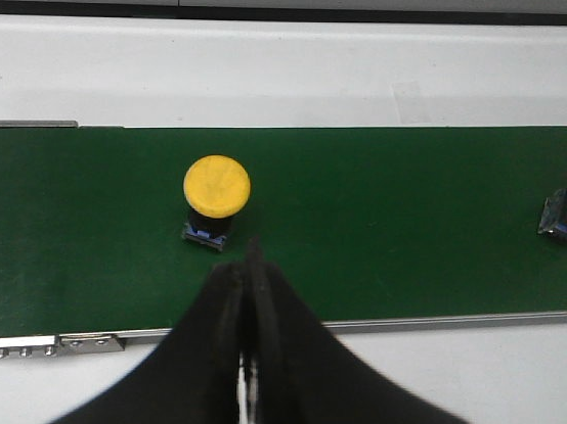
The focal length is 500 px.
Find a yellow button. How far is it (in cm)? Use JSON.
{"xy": [215, 184], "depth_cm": 29.6}
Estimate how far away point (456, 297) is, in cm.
34.7
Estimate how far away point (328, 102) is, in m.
0.485
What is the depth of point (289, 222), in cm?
35.9
